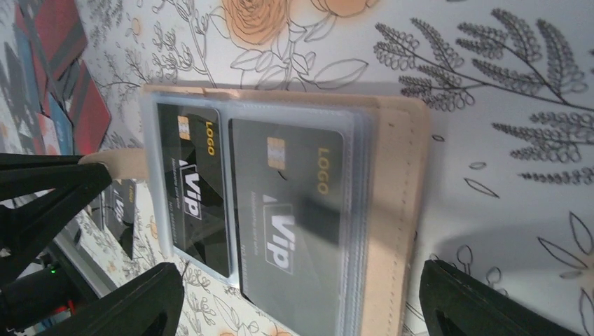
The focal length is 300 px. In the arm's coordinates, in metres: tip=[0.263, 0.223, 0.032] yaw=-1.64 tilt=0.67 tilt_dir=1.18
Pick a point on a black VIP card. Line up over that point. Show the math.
Black VIP card: at (190, 136)
Going straight down, the gripper lands at: (334, 254)
Offset right in the image ≈ -0.080 m
Offset up in the image ≈ 0.038 m
Image right, in the arm's axes = (cos(yaw), sin(yaw)) = (cos(-1.64), sin(-1.64)) = (-0.069, -0.998)
Image up, in the arm's axes = (-sin(yaw), cos(yaw)) = (0.998, -0.069)
Move = offset right × image right + offset up × image up = -0.080 × (-0.069, -0.998) + 0.038 × (0.998, -0.069) = (0.043, 0.077) m
New position = tip + move = (0.263, 0.223) + (0.043, 0.077) = (0.306, 0.300) m
Length of the move = √(0.043² + 0.077²) = 0.088 m
Lined up before the move (within 0.02 m)? 0.088 ≥ 0.02, so no
